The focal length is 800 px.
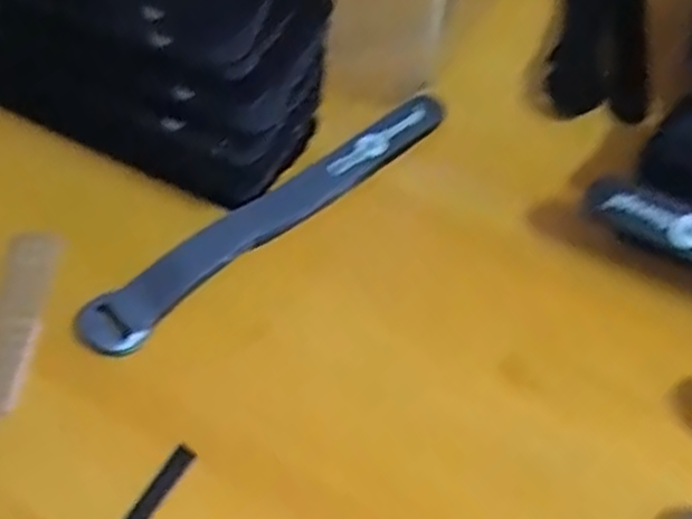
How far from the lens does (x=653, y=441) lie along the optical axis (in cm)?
31.3

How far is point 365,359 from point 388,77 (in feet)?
0.629

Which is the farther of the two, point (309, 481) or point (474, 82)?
point (474, 82)

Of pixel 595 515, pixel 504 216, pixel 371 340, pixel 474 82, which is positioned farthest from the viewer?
pixel 474 82

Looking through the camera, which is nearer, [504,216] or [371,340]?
[371,340]

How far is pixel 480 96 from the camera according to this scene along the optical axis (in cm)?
40.9

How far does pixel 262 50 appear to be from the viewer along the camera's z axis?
312 mm

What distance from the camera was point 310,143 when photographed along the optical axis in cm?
40.0

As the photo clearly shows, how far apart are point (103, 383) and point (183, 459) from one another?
4.8cm

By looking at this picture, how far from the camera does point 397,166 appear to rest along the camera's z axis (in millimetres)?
389

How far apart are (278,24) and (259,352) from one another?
0.435ft

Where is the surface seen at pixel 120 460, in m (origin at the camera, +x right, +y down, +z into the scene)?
(-0.087, 0.077, 0.308)

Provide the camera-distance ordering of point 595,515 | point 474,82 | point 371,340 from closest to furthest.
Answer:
point 595,515 < point 371,340 < point 474,82

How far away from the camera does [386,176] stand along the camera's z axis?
38.4cm

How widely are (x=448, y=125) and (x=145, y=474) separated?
21.8 cm

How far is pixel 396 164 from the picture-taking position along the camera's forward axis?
0.389 metres

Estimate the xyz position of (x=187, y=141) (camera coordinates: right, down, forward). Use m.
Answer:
(-0.072, -0.053, 0.362)

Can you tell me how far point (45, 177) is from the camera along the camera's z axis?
438 mm

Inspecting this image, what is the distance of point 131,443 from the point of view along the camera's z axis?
0.312 meters

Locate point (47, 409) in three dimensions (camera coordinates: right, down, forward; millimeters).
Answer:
(-119, 60, 319)

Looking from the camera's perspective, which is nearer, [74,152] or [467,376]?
[467,376]

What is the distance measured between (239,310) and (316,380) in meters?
0.047

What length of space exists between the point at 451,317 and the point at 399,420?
2.01 inches
